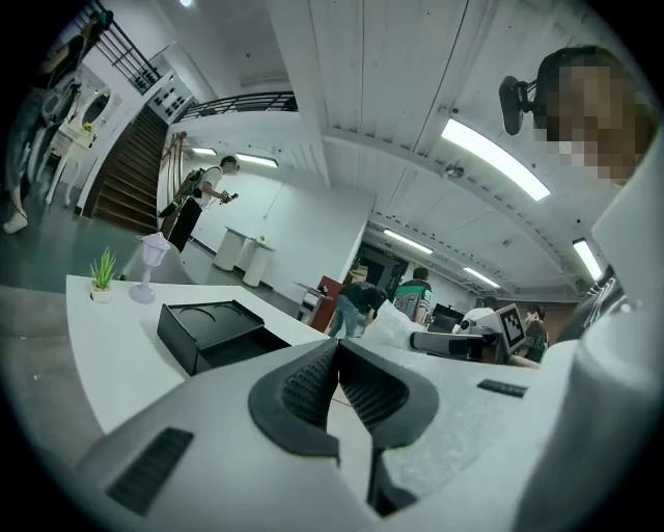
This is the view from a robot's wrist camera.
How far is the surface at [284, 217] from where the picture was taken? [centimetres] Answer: It's 302.8 cm away.
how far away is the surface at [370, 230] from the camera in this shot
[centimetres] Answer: 409.8 cm.
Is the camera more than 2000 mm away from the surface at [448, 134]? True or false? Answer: false
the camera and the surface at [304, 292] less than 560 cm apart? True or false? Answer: true
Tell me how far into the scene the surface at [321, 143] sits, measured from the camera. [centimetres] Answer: About 189.4 cm from the camera.
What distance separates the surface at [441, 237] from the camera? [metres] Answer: The camera is 3.162 m from the surface at [441, 237].
